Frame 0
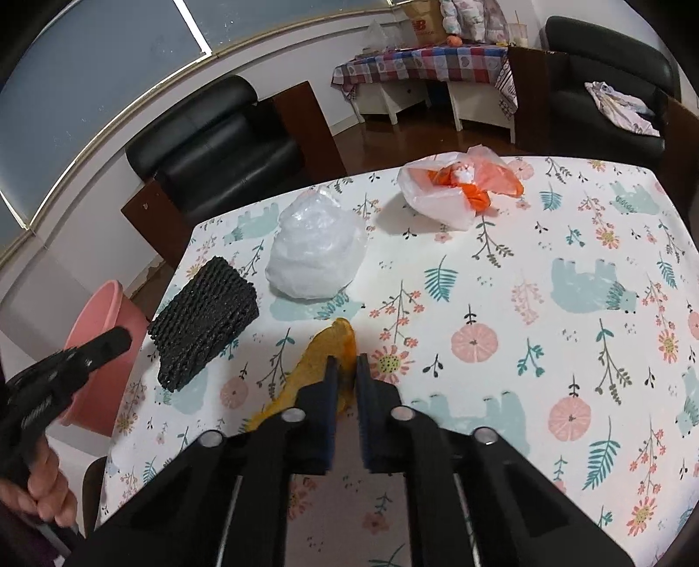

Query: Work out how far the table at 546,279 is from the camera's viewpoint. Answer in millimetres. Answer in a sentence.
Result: The depth is 119 millimetres.
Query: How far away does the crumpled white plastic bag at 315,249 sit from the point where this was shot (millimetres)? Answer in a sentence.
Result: It's roughly 130 millimetres from the lens.
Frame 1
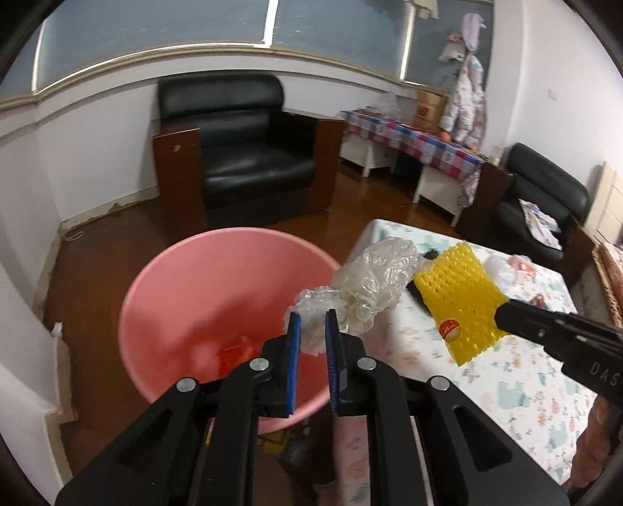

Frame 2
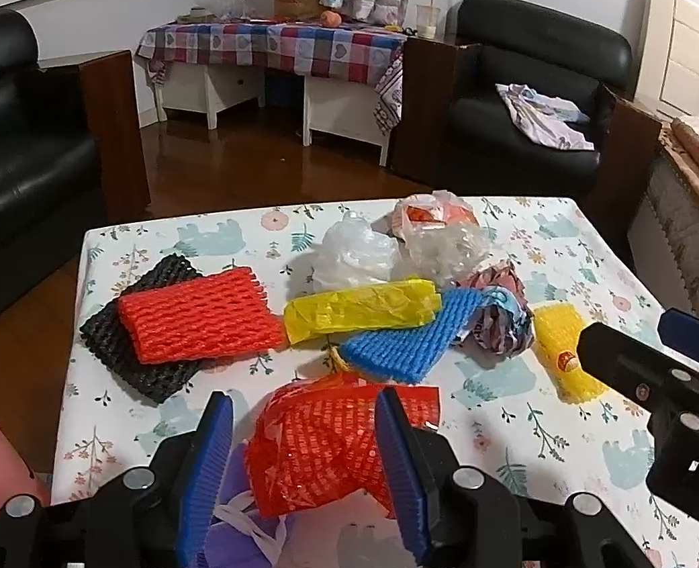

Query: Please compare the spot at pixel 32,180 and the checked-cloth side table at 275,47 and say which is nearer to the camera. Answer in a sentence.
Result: The spot at pixel 32,180 is the nearer one.
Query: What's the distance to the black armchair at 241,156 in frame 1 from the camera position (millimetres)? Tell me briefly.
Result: 1027 millimetres, roughly.
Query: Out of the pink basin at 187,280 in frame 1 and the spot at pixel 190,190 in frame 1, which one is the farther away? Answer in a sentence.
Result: The spot at pixel 190,190 in frame 1, it's more distant.
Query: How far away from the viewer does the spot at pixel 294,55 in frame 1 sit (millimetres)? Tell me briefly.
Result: 1232 millimetres.
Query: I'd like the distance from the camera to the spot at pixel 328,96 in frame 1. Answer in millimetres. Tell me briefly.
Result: Close to 1679 millimetres.
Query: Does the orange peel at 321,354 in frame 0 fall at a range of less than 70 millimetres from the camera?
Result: no
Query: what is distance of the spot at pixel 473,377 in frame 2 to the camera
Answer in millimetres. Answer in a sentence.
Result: I'd estimate 256 millimetres.
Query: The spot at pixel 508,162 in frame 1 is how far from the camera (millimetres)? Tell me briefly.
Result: Somewhere near 1300 millimetres.
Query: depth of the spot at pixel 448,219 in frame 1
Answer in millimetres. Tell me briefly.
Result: Estimated at 1569 millimetres.
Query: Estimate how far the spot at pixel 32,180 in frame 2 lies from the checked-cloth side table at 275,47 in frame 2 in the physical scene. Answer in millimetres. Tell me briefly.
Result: Roughly 1061 millimetres.
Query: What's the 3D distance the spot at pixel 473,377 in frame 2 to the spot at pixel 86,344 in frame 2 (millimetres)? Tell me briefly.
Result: 248 millimetres or so.
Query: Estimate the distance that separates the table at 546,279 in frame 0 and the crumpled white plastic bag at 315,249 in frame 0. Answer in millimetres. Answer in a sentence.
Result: They're about 126 millimetres apart.
